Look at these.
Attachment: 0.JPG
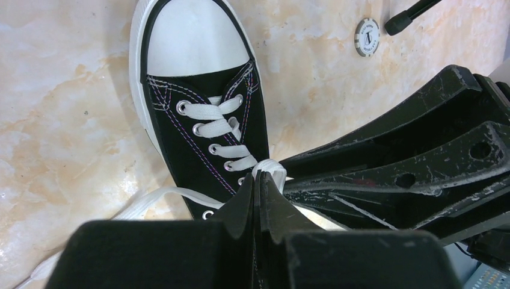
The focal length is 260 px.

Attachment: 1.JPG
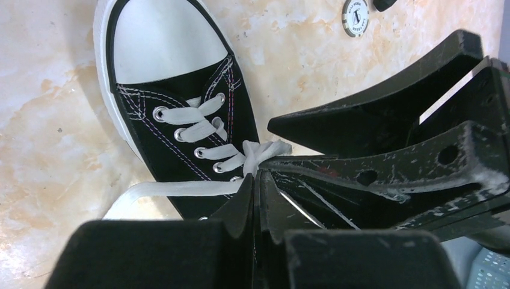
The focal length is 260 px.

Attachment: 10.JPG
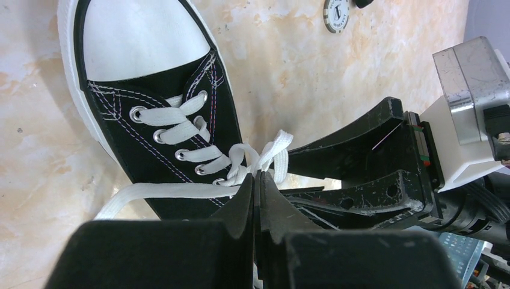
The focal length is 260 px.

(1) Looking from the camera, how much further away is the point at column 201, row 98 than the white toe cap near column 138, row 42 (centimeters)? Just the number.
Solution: 3.2
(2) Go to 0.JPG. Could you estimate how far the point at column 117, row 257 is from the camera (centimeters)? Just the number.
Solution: 3.1
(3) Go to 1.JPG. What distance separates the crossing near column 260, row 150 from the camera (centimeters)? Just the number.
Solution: 16.4
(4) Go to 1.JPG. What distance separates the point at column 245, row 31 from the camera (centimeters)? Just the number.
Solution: 20.5
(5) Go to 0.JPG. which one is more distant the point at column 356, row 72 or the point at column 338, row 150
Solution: point at column 356, row 72
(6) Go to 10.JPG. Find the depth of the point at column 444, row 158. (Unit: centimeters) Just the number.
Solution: 15.5
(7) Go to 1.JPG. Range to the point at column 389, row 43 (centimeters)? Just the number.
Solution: 31.4
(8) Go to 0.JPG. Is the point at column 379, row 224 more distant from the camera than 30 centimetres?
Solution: no
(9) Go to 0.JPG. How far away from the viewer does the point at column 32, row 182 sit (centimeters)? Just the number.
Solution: 15.5
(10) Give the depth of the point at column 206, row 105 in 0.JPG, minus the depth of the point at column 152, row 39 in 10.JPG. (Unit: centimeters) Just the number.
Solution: 2.8
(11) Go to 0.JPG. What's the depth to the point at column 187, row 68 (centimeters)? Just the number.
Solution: 15.1
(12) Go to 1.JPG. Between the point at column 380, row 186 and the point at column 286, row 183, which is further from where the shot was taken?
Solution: point at column 286, row 183
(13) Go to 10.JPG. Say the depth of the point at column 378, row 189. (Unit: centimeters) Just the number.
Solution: 16.1
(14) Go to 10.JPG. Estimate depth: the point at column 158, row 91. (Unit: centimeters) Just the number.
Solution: 13.9
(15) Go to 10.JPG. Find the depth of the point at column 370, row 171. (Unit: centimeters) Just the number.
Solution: 20.6
